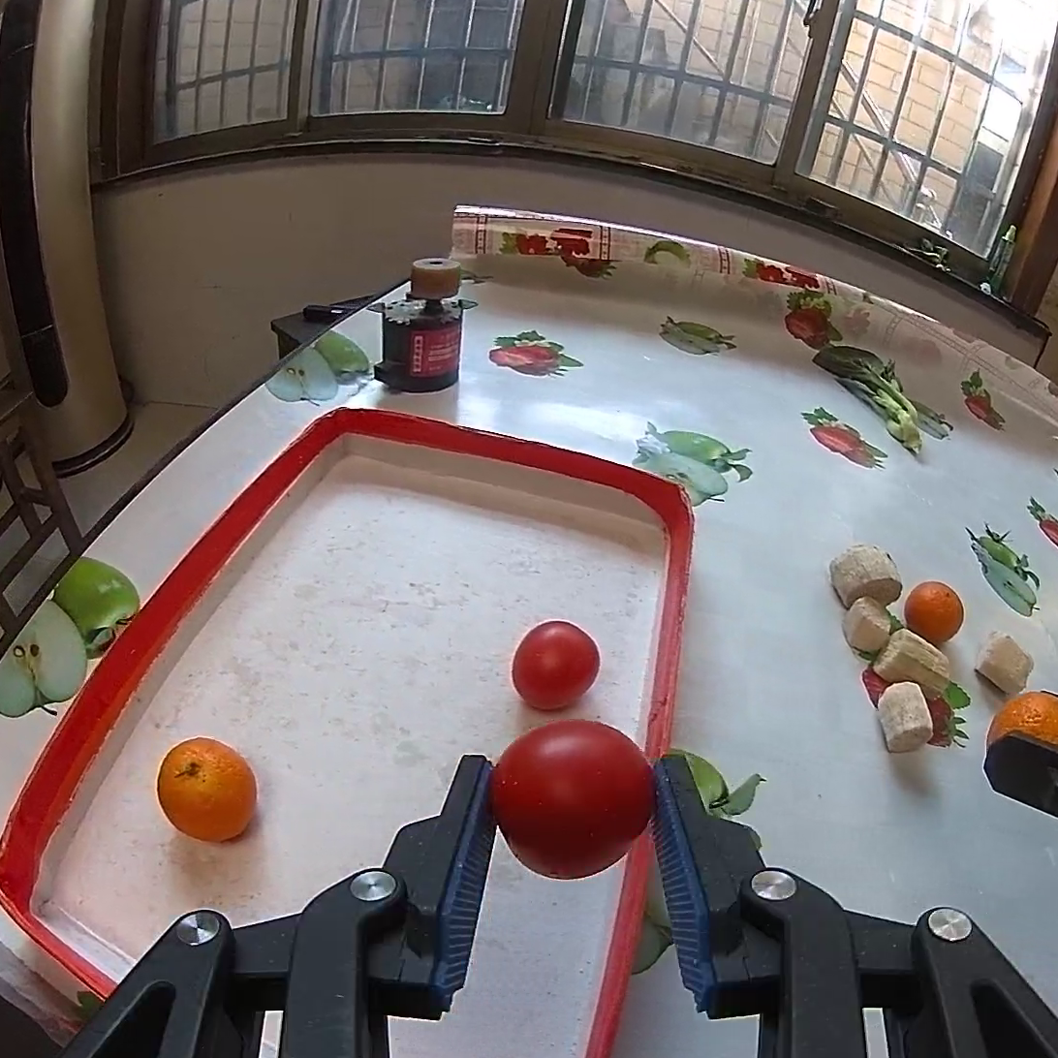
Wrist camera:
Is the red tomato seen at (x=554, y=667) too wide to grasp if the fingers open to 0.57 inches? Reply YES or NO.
YES.
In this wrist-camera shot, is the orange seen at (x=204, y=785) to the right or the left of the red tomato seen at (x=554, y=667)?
Left.
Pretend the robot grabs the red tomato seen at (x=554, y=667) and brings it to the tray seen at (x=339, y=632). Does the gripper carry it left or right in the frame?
Left.
